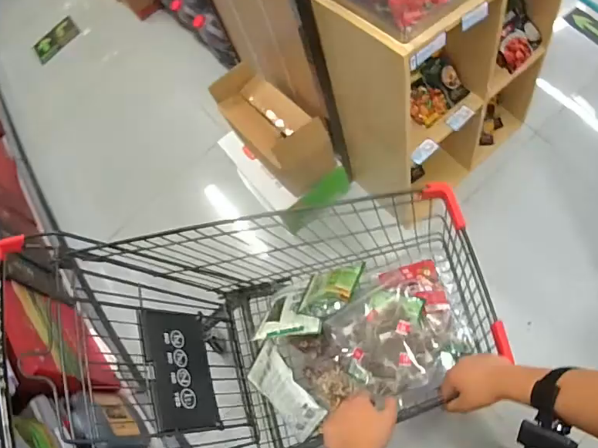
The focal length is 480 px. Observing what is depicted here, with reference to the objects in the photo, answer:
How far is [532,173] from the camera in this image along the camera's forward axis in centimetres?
142.8

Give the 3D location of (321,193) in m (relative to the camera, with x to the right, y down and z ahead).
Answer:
(0.066, -0.093, 1.434)

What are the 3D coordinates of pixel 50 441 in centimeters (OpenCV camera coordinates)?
(-58.1, 48.1, 89.9)

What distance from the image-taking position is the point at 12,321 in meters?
1.056

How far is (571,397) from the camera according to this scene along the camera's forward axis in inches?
16.02

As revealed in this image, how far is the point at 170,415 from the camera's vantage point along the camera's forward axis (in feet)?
2.546

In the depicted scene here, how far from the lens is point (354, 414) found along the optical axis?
0.582 meters

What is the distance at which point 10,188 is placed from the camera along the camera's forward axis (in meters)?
1.561

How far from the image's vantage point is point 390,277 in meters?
0.864

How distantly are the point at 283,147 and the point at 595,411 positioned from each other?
1029mm

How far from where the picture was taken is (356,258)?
0.962 m

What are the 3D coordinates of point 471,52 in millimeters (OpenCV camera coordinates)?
(414, -428, 1062)

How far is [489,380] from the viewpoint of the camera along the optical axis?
522 mm
